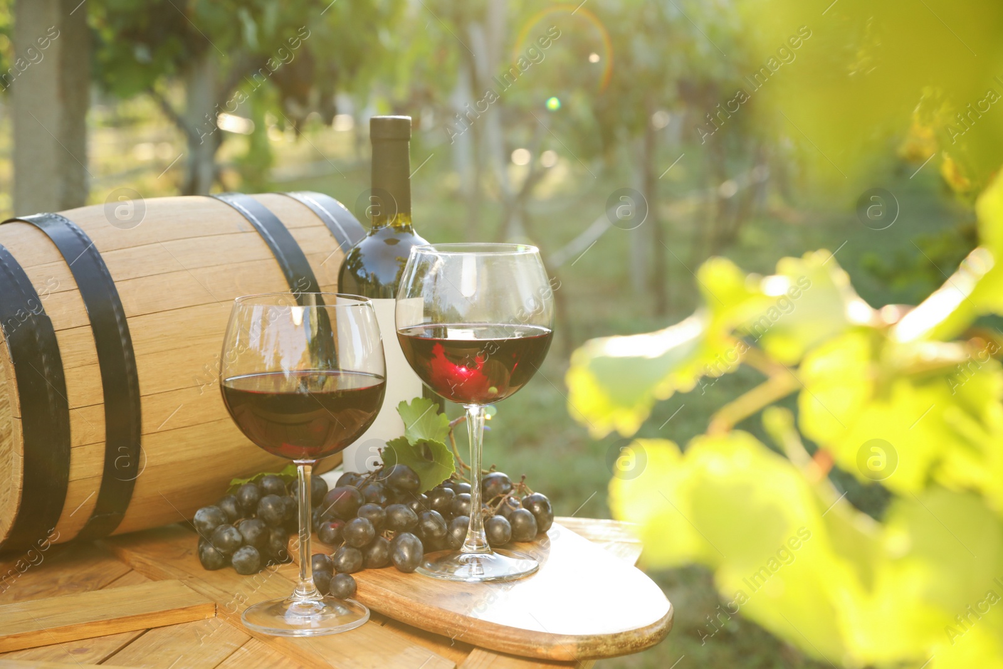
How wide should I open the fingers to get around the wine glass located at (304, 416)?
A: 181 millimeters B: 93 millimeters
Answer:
B
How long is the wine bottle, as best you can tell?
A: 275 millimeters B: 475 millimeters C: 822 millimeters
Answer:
A
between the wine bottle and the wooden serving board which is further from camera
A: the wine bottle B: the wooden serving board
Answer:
A
